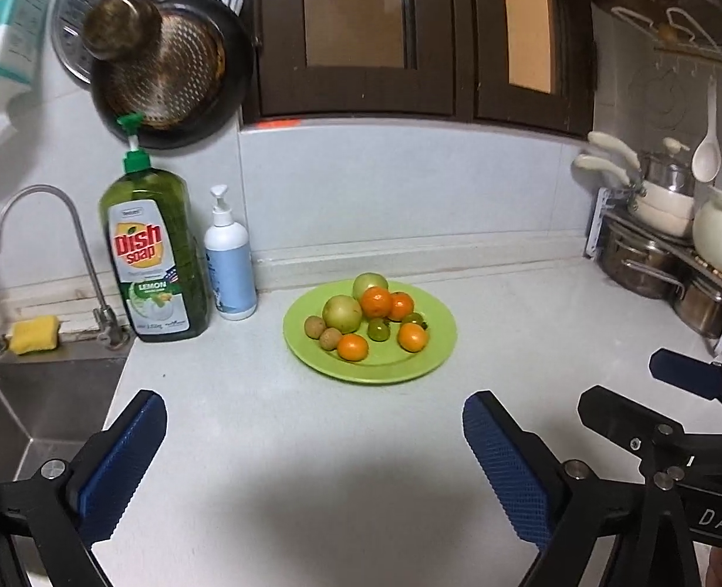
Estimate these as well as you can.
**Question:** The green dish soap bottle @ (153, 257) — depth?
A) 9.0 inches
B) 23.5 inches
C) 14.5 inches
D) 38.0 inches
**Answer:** C) 14.5 inches

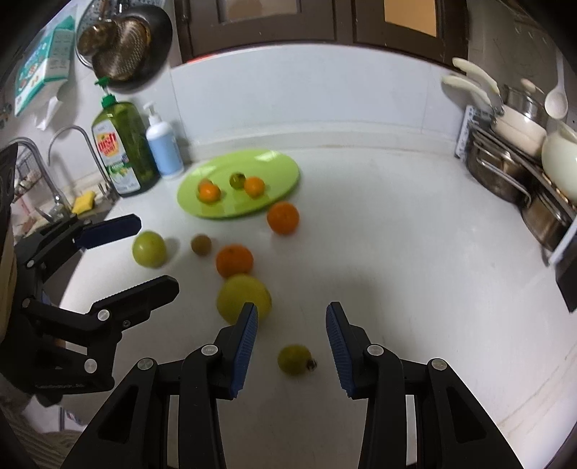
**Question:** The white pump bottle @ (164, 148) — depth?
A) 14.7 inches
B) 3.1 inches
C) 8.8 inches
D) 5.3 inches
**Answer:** A) 14.7 inches

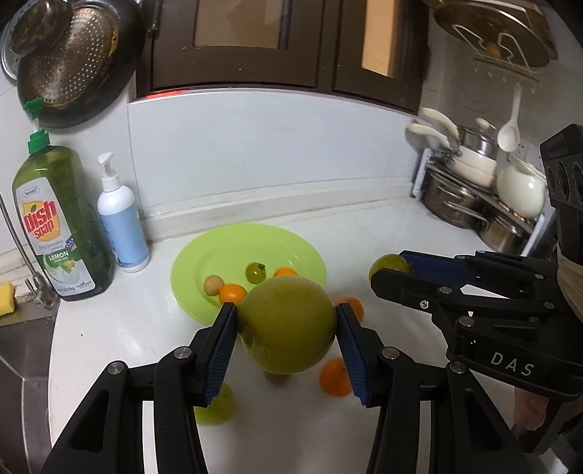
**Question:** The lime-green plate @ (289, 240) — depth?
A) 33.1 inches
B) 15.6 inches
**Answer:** B) 15.6 inches

